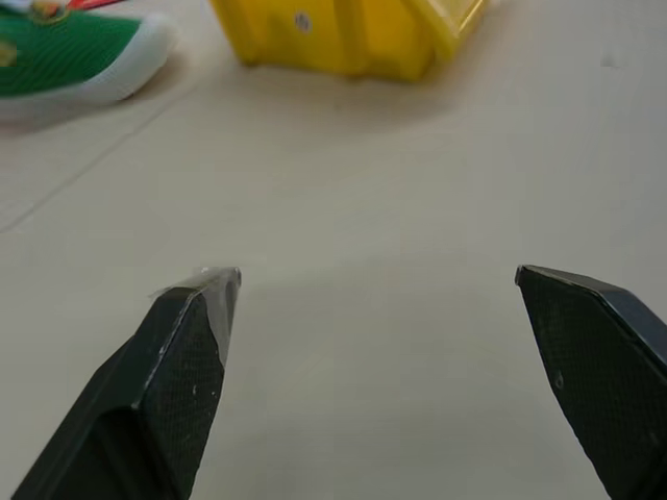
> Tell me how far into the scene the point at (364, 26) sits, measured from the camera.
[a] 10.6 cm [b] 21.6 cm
[b]
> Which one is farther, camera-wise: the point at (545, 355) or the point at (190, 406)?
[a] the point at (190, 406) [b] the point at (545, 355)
[b]
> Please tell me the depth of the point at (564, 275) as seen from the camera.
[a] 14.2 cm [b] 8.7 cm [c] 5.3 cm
[b]
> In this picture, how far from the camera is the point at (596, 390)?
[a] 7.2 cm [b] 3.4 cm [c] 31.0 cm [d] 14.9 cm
[a]
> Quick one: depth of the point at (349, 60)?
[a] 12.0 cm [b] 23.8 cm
[b]
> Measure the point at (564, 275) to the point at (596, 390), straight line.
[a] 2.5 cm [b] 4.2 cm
[a]
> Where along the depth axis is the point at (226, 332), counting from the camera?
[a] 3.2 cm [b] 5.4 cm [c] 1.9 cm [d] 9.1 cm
[d]
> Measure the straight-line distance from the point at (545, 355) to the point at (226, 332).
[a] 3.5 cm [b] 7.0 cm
[b]
